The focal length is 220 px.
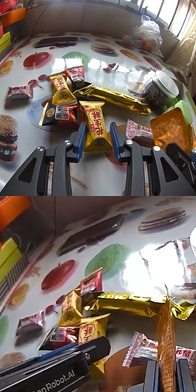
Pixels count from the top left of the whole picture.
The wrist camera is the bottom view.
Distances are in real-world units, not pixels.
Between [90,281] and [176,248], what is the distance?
125mm

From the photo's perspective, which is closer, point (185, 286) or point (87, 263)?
point (185, 286)

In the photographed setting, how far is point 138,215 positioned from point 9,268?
381 millimetres

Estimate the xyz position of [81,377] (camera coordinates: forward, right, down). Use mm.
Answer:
(126, -12, 49)

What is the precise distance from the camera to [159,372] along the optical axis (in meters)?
0.10

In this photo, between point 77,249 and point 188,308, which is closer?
point 188,308

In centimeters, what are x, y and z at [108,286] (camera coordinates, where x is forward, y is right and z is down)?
(30.3, 1.4, -1.0)

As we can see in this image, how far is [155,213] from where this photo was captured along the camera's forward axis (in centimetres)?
41.9

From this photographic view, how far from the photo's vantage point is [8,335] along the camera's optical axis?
0.38m

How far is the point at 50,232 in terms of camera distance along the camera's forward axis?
74.8cm

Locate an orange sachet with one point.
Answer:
(165, 341)

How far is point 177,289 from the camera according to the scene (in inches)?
8.84

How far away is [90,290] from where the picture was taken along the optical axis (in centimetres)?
27.7

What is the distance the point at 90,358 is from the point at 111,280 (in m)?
0.15

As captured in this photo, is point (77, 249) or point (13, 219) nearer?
point (77, 249)

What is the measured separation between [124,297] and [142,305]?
2.7cm

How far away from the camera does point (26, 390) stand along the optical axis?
0.10 meters

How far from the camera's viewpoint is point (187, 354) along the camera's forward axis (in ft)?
0.48
